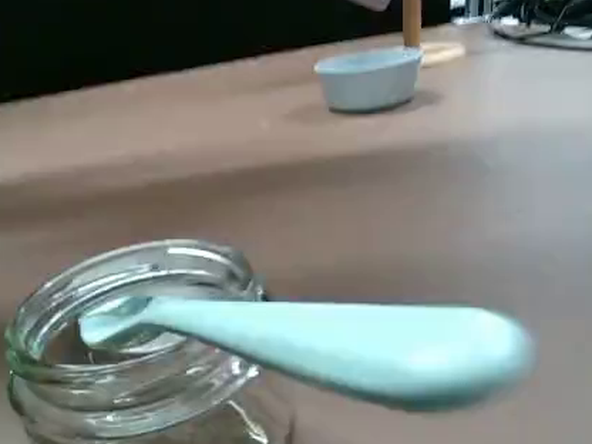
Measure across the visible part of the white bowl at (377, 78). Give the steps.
Actual size ≈ 10.1 cm
Edge pixels: (323, 88), (417, 73)
Size in the image = √((417 - 323)² + (88 - 73)²) = 95 px
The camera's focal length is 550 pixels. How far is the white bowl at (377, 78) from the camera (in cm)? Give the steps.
Depth = focal length × actual size / size in the image = 550 × 10.1 / 95 = 58.5 cm
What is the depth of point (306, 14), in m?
1.064
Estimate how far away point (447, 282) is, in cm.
27.4
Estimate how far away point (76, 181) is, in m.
0.547
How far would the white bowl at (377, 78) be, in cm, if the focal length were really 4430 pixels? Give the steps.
Depth = focal length × actual size / size in the image = 4430 × 10.1 / 95 = 471.0 cm
